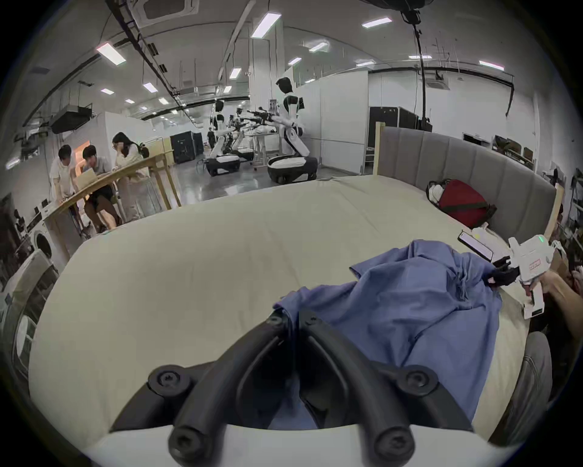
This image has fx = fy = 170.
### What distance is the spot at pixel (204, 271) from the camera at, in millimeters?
361

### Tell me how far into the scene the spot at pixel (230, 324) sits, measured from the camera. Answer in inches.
9.9

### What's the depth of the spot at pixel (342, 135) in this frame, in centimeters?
253.6

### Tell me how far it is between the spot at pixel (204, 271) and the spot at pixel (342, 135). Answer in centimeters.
298.8

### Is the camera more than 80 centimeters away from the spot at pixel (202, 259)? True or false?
False.

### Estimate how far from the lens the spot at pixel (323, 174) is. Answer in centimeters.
278.9

